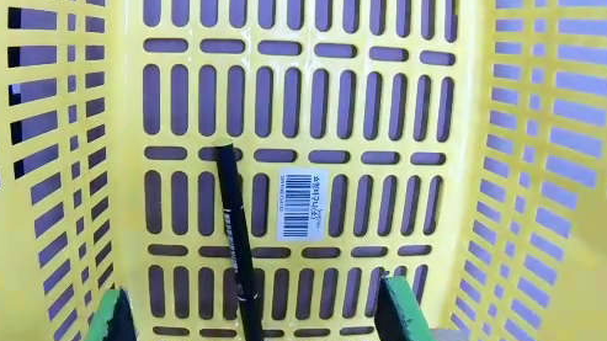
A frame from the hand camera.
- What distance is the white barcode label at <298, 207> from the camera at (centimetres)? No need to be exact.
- 23 centimetres
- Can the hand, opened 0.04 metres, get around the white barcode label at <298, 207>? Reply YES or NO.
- YES
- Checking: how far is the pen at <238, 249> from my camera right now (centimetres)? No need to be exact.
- 22 centimetres
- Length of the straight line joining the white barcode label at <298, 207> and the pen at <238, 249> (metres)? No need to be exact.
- 0.04 metres
